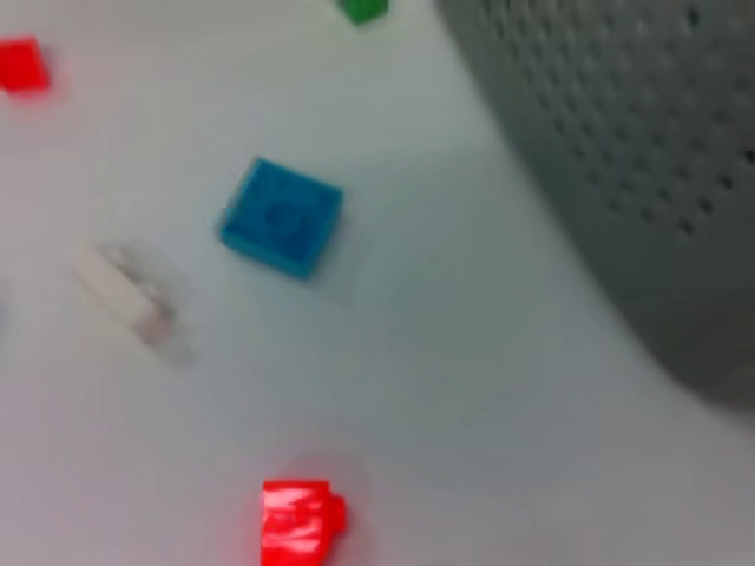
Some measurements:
The breadth of the blue block at <282, 215> is about 3 cm.
The white block at <127, 289> sits 22 cm from the camera.
Seen from the camera, the red block at <301, 519> lies at a depth of 18 cm.
